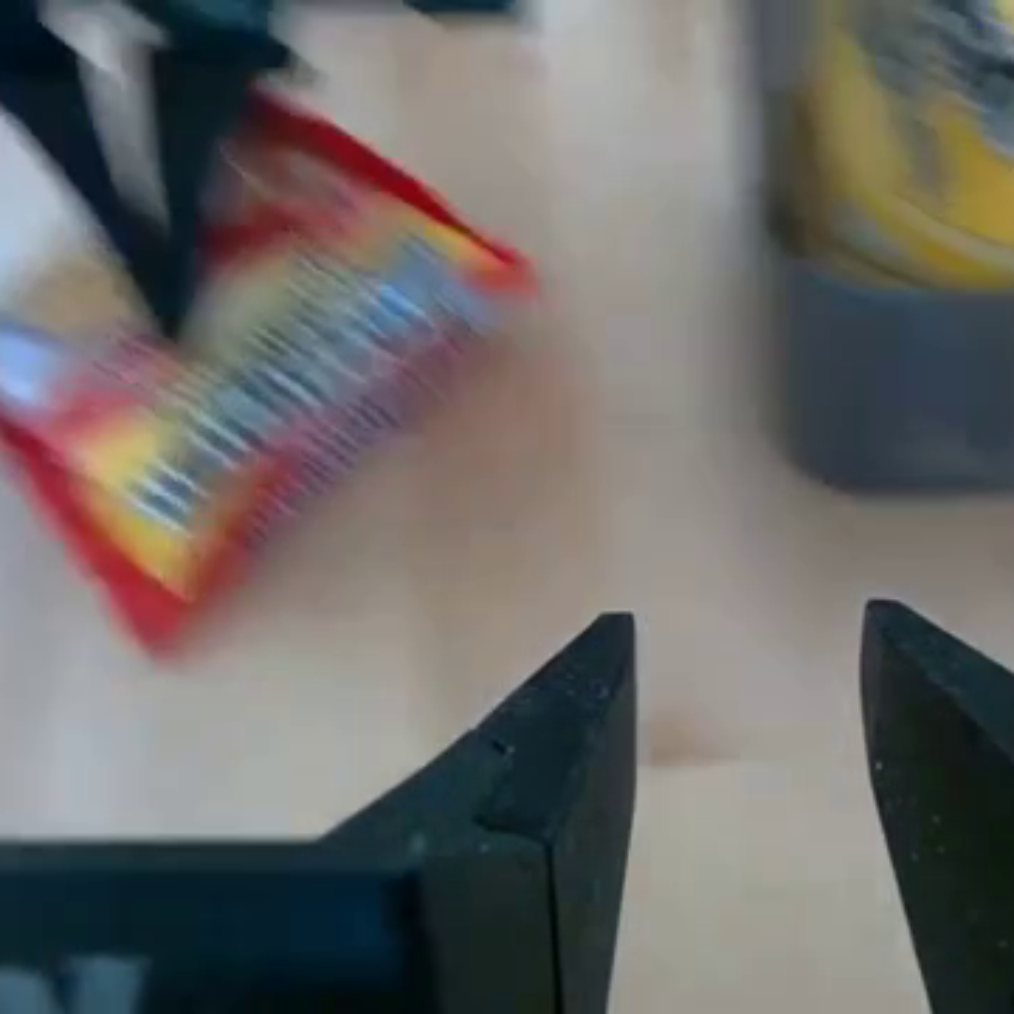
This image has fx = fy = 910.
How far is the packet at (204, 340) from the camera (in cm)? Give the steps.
Physical size: about 12.6 cm
Endpoints: (28, 487), (403, 177)
Size in pixels = sqrt((403 - 28)^2 + (487 - 177)^2) = 487 px
Distance = focal length * physical size / size in pixels = 910 * 12.6 / 487 = 23.5 cm
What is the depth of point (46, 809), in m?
0.202
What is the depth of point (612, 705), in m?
0.080
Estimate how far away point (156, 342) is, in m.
0.233
